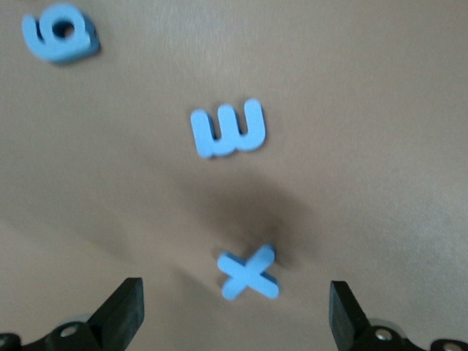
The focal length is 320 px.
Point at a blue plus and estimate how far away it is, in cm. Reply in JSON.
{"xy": [246, 274], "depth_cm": 17.3}
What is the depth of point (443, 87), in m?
0.16
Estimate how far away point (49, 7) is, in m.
0.16
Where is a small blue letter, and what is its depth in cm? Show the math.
Location: (47, 41)
Endpoints: (27, 44), (91, 23)
Size in the image = √((91 − 27)² + (44 − 23)²) = 67 px
Actual size ≈ 3.4 cm
Distance = focal length × actual size / size in the image = 320 × 3.4 / 67 = 16.2 cm
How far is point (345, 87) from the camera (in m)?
0.16
